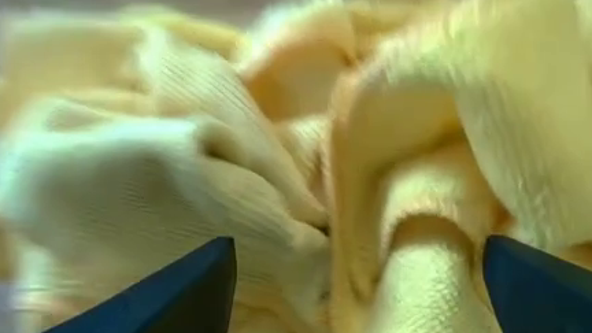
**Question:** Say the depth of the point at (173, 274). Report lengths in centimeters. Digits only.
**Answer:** 8.3

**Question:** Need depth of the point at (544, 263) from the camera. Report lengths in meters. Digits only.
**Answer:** 0.083

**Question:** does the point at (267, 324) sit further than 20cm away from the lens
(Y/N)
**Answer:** N.

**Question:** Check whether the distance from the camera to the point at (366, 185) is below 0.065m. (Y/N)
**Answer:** N.

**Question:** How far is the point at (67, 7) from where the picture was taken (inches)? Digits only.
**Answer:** 10.1

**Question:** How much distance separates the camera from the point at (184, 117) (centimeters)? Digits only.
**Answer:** 12.1

